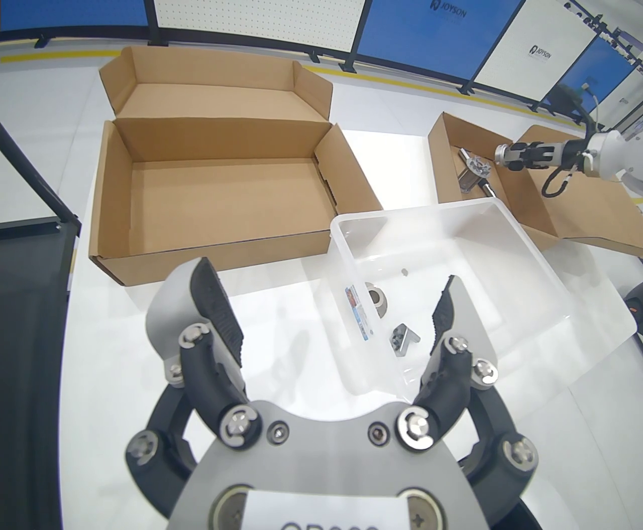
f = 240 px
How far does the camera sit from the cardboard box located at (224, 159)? ~387 mm
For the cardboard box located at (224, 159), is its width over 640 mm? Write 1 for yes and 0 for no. 0
